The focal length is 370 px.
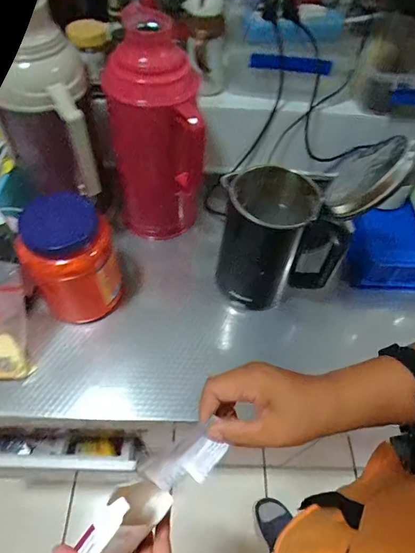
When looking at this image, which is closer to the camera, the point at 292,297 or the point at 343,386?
the point at 343,386

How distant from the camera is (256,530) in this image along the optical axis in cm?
107.7

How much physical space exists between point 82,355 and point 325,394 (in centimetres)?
48.1

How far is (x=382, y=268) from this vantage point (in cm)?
66.5

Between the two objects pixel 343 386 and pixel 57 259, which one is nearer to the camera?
pixel 343 386

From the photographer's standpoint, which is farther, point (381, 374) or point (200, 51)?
point (200, 51)

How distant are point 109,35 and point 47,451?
2.800ft

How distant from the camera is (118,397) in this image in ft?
2.32

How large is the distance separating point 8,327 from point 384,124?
2.500ft

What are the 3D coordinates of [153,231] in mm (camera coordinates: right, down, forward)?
(-109, -91, 742)

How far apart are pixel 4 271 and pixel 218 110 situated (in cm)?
53.2

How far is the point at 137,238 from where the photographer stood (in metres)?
0.76

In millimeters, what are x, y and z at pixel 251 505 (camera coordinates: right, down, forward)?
(129, 674, 1101)

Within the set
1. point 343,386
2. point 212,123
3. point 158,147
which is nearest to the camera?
point 343,386

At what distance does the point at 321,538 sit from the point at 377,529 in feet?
0.32

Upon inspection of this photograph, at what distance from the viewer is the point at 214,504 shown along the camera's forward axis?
3.597 ft

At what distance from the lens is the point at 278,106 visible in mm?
734

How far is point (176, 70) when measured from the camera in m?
0.54

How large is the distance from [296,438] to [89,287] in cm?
40.8

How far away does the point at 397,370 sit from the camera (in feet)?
1.14

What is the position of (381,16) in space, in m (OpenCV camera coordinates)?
(0.292, -0.436, 0.618)

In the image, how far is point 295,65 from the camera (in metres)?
0.66

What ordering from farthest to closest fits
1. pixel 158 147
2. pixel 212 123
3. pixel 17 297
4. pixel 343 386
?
1. pixel 212 123
2. pixel 158 147
3. pixel 17 297
4. pixel 343 386
